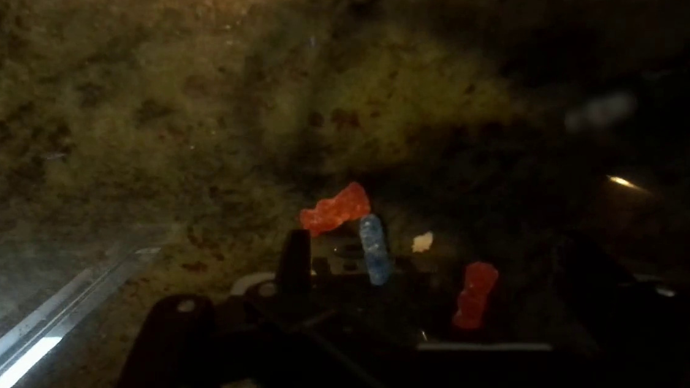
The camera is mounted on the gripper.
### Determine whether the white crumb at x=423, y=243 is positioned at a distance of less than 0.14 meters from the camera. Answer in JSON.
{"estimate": false}

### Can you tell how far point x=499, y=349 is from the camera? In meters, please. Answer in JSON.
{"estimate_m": 0.096}

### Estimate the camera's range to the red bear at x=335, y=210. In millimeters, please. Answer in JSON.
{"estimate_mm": 182}

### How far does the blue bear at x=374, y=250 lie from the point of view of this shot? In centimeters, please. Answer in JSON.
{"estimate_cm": 18.0}

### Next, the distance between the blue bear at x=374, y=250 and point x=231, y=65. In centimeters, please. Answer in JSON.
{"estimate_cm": 8.9}

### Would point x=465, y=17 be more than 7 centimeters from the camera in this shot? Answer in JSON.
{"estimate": true}

